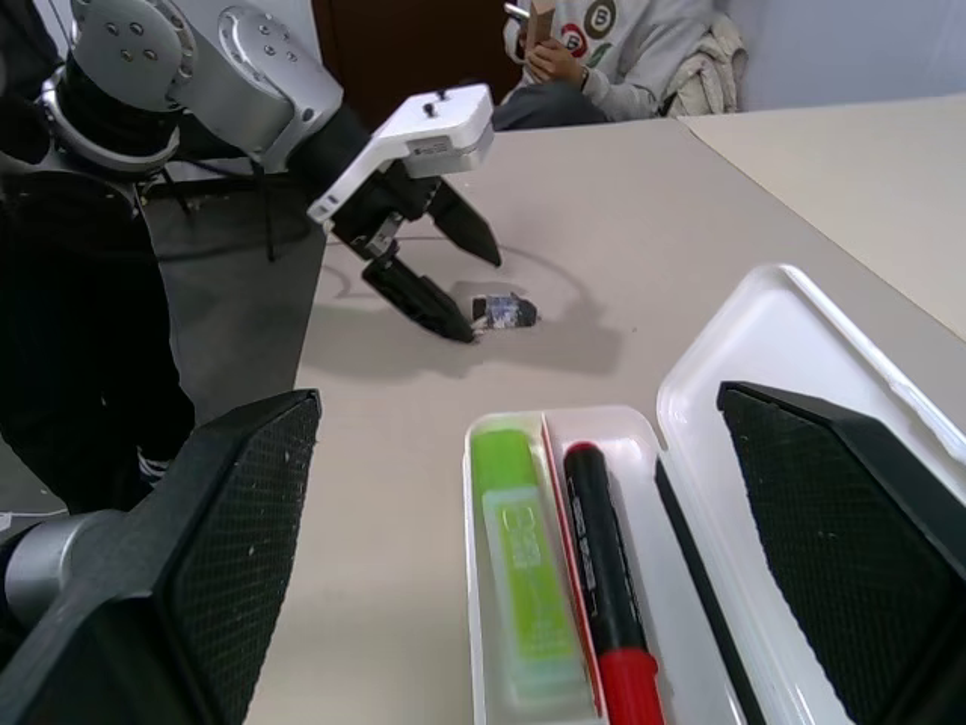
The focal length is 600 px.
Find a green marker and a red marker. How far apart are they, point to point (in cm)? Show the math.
Green marker: pixel (541, 650), depth ≈ 20.1 cm
Red marker: pixel (628, 671), depth ≈ 19.4 cm
Gap across the image ≈ 2.8 cm
Depth gap = 20.1 - 19.4 = 0.7 cm
Distance = sqrt(gap across the image^2 + depth gap^2) = sqrt(2.8^2 + 0.7^2) = 2.9 cm
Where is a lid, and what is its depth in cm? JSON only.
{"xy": [779, 333], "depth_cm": 22.7}
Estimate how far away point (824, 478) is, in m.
0.074
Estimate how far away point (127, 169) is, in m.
0.310
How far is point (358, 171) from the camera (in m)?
0.293
